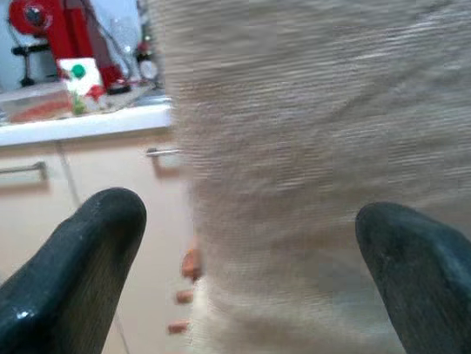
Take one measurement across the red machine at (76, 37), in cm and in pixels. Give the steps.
Physical size ≈ 15.0 cm
Edge pixels: (58, 60), (95, 14)
Size in the image = √((95 - 58)² + (60 - 14)²) = 59 px
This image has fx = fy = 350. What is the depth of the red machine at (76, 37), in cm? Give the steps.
Distance from the camera = focal length · physical size / size in the image = 350 · 15.0 / 59 = 89.0 cm
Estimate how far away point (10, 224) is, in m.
0.837
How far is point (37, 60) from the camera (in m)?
0.908
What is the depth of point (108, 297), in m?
0.078
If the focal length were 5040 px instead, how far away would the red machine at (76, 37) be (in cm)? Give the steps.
Distance from the camera = focal length · physical size / size in the image = 5040 · 15.0 / 59 = 1281.4 cm
